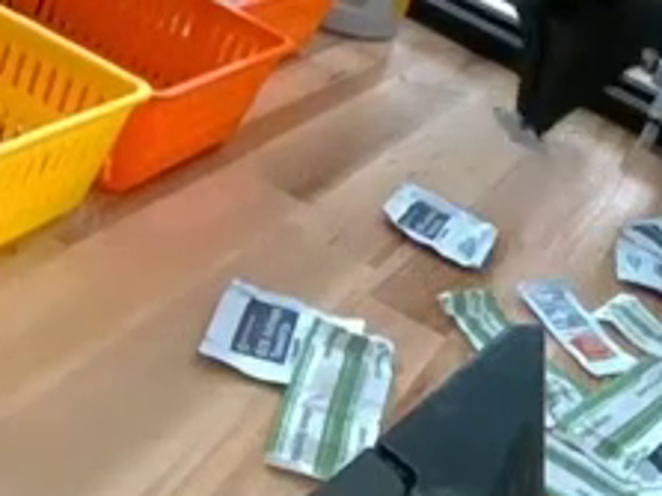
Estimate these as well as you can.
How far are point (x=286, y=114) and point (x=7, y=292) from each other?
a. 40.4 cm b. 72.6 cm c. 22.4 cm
c
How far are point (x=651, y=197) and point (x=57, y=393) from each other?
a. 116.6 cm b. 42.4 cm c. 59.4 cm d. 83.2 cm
b
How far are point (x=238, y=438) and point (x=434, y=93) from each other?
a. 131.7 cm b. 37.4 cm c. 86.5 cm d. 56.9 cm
b
